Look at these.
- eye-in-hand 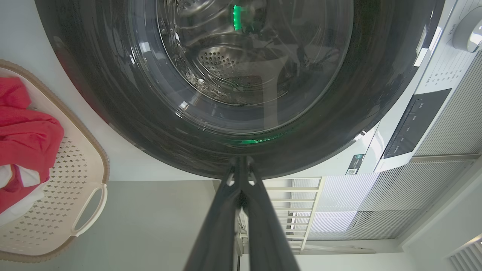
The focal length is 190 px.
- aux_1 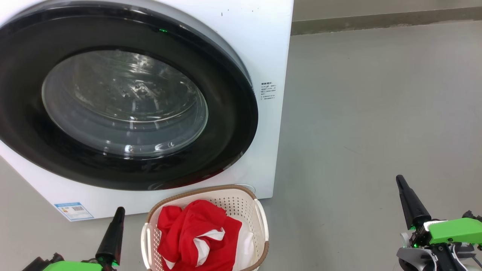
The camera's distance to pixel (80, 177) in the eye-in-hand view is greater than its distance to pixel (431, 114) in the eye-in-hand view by 69 mm.
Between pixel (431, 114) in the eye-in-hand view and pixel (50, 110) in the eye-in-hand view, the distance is 691 mm.
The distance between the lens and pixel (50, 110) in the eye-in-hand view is 316 mm.
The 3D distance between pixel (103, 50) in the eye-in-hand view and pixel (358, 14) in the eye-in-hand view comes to 334 mm.
